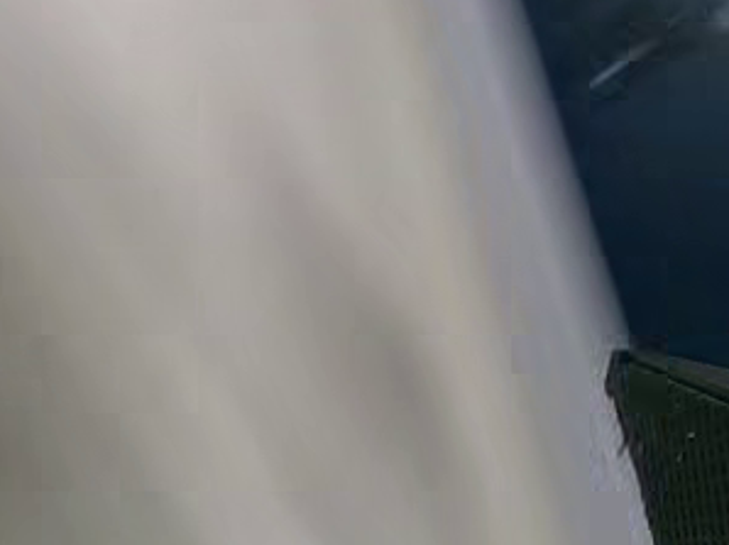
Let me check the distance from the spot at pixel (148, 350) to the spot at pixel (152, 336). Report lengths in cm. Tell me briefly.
Around 0.2 cm, point to point.
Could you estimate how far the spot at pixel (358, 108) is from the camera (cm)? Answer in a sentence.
I'd say 15.2 cm.
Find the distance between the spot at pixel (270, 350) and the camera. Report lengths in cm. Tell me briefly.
Roughly 12.9 cm from the viewpoint.
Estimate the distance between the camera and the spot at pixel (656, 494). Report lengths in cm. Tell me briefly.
9.7 cm or so.
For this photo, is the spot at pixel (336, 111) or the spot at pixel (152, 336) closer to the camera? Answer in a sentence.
The closer one is the spot at pixel (152, 336).
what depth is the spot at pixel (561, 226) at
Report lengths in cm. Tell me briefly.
About 15.8 cm.
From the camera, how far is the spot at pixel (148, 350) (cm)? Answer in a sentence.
It's 11.9 cm away.
